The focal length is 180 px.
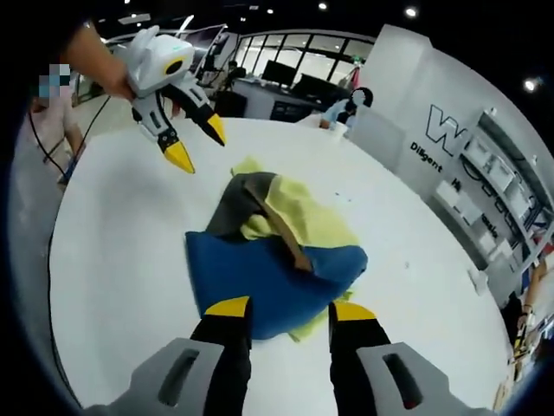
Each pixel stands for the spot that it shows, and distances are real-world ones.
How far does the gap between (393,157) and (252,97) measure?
1.897 metres

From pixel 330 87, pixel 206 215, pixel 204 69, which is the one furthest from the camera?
pixel 330 87

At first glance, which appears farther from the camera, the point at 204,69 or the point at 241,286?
the point at 204,69

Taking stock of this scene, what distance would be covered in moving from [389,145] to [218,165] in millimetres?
1167

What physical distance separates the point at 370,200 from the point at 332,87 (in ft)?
10.220

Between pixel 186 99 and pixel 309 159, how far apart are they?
389 mm

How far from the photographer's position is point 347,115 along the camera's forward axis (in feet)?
5.486

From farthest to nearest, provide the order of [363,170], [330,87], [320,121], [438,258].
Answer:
1. [330,87]
2. [320,121]
3. [363,170]
4. [438,258]

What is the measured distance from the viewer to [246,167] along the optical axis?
0.335 metres

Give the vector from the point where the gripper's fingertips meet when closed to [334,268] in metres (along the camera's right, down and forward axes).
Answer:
(0.040, 0.000, 0.061)

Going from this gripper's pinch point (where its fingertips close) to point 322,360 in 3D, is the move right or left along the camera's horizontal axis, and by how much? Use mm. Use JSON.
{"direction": "right", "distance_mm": 28}

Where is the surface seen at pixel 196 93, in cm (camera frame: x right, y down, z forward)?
(-11.4, -15.6, 17.2)

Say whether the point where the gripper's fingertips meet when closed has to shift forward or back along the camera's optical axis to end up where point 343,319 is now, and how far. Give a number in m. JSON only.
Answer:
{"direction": "back", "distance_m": 0.048}

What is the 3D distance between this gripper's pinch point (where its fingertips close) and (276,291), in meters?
0.061

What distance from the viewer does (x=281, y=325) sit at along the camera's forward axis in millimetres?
159

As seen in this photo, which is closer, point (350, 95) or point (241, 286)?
point (241, 286)

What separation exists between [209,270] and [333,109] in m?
2.085

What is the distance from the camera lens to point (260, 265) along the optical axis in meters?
0.199

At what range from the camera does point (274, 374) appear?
5.21 inches

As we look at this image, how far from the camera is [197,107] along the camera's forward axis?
6.77 inches

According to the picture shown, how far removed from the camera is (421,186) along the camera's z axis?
1.931m

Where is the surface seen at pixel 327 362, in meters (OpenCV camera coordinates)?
(0.045, 0.164, 0.154)

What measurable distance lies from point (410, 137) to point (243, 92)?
2351mm

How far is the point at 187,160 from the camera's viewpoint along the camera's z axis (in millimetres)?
193

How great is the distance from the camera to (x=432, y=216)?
0.634 m

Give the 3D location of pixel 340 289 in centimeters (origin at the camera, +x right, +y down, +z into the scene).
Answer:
(6.1, 8.2, 19.1)

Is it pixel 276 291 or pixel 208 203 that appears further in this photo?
pixel 208 203
